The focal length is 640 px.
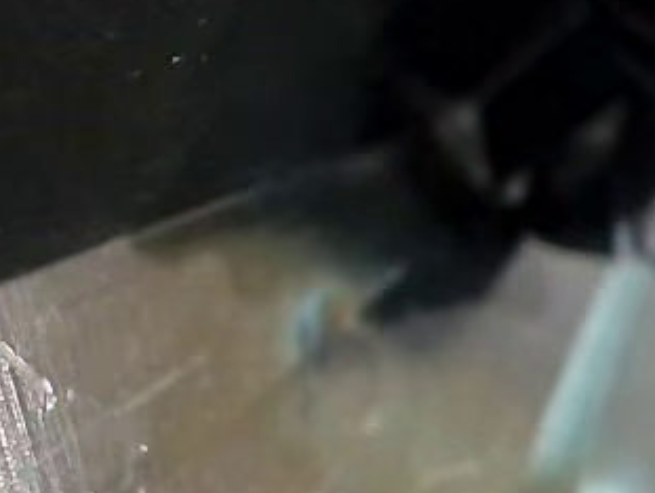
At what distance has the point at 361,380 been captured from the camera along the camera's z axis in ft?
0.30

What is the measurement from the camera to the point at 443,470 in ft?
0.32

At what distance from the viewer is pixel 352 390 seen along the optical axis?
89mm

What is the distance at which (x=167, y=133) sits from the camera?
6.9 cm
